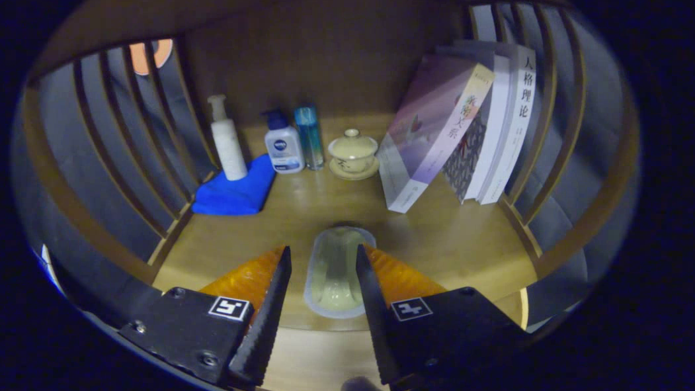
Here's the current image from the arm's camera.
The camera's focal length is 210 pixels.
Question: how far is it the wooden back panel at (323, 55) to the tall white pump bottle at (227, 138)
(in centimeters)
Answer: Just about 23.5 cm.

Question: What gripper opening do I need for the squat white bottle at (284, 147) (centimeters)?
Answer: Looks like 6.2 cm.

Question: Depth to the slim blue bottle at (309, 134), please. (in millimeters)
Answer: I'd estimate 358 mm.

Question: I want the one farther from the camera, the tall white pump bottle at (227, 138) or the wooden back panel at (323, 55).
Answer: It's the tall white pump bottle.

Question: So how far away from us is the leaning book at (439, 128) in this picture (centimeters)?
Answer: It's about 20.9 cm away.

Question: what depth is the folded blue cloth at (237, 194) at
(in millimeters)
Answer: It's about 325 mm away.

